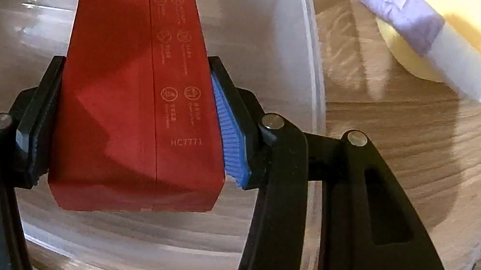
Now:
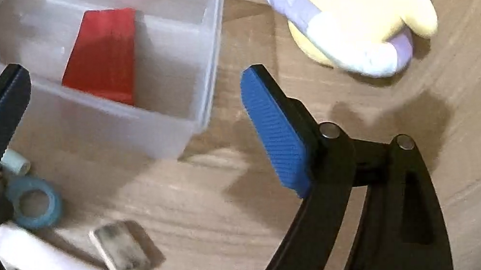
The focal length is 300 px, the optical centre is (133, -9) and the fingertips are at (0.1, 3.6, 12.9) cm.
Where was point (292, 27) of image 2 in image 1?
[390, 31]
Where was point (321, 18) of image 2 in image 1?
[447, 29]
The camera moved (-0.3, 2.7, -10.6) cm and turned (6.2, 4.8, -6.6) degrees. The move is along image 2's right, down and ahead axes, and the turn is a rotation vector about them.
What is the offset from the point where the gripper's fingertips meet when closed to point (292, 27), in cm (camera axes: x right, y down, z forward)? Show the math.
Match in image 1: (390, 31)
Lens distortion: too large to triangulate
Depth ≈ 25.5 cm
Right of the camera ≈ 15.2 cm
Down from the camera ≈ 3.4 cm
From the fingertips = (right, down, depth) - fingertips = (15.2, 3.4, 25.5) - (0.1, 3.6, 12.9) = (15.1, -0.2, 12.6) cm
Between the fingers? no
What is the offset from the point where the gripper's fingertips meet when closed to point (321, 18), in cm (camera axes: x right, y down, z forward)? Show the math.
Match in image 1: (447, 29)
Lens distortion: too large to triangulate
Depth ≈ 20.1 cm
Right of the camera ≈ 14.7 cm
Down from the camera ≈ 2.1 cm
From the fingertips = (right, down, depth) - fingertips = (14.7, 2.1, 20.1) - (0.1, 3.6, 12.9) = (14.6, -1.5, 7.2) cm
Between the fingers? no
